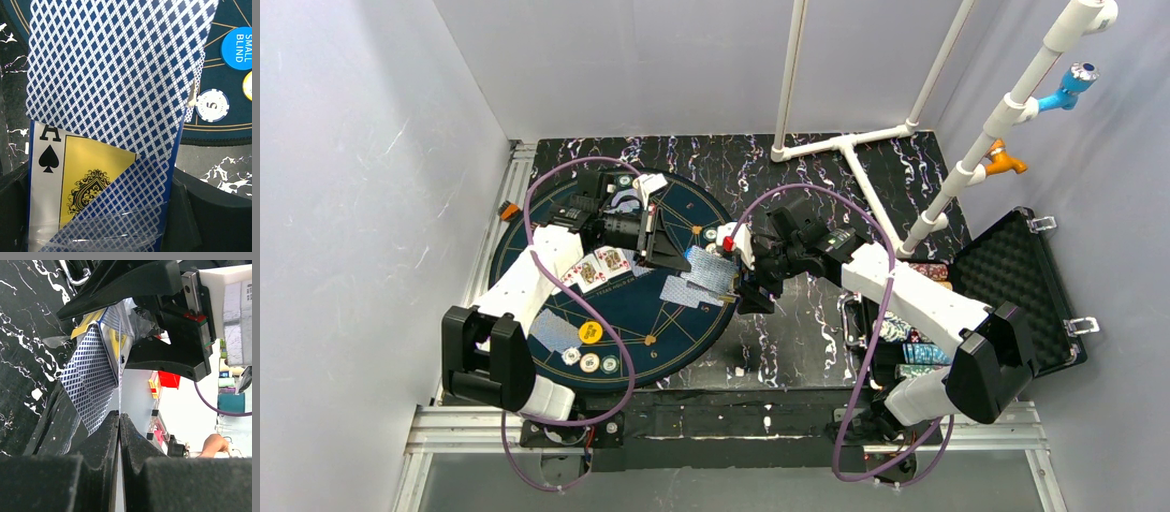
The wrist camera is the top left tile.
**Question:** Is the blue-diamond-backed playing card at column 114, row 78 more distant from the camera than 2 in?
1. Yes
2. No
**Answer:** 1

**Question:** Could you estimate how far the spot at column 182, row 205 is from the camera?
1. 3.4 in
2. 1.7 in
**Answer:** 1

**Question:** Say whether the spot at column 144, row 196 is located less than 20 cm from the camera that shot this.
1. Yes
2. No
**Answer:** 1

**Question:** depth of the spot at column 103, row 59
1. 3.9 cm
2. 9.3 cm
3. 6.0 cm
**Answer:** 2

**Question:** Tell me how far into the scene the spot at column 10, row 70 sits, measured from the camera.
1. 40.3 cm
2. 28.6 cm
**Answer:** 2

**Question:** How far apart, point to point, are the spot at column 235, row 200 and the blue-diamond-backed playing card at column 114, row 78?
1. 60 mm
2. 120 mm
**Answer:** 1

